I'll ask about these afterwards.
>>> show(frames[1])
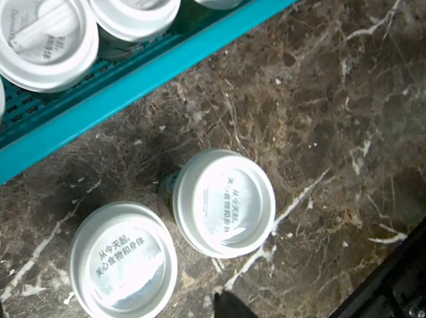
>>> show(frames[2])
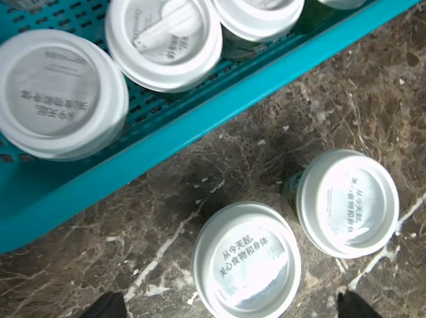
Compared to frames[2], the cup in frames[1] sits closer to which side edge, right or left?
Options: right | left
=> left
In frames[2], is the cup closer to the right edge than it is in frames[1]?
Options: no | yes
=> yes
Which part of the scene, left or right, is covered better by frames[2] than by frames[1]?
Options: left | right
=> left
